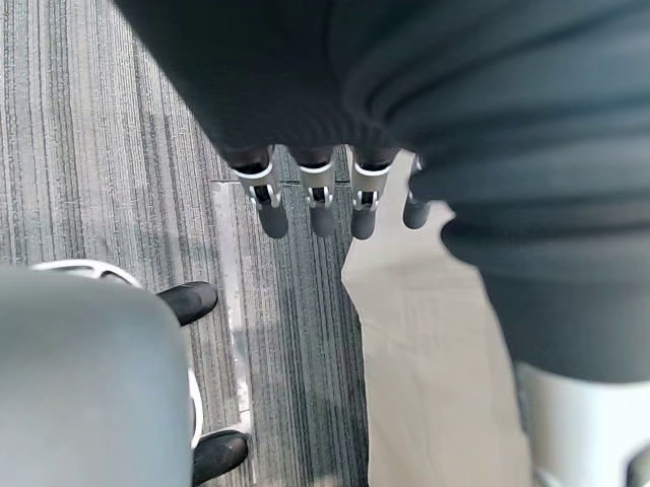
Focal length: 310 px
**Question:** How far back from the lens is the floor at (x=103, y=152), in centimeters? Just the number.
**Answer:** 50.2

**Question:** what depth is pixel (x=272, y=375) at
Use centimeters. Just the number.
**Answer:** 57.0

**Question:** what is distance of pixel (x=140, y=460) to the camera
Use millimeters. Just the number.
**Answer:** 104

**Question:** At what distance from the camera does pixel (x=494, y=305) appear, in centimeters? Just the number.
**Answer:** 7.0

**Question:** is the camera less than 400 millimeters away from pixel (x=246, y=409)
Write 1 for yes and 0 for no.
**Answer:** 0

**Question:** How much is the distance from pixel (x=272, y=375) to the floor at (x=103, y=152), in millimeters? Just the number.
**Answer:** 477

